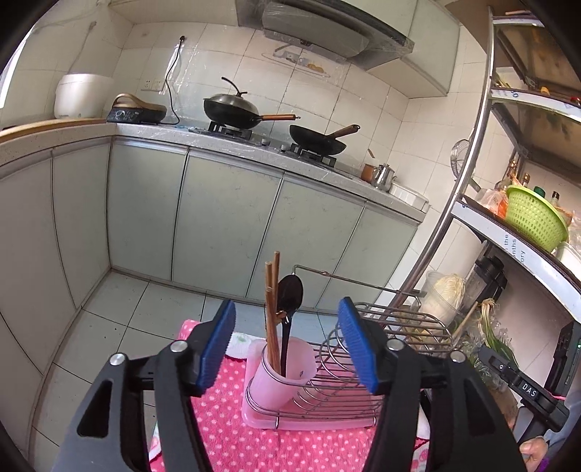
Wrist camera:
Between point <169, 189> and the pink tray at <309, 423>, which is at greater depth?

point <169, 189>

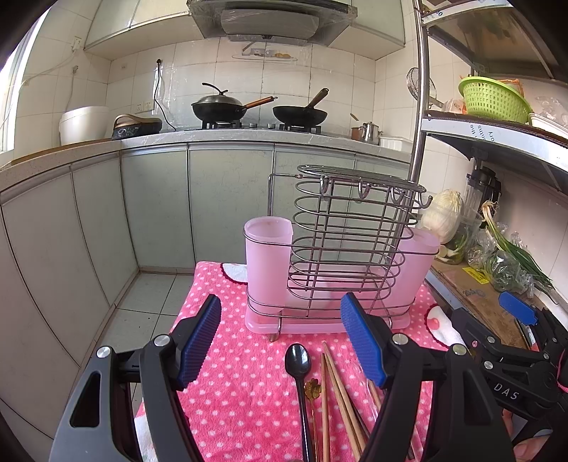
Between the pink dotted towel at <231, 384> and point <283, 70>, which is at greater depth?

point <283, 70>

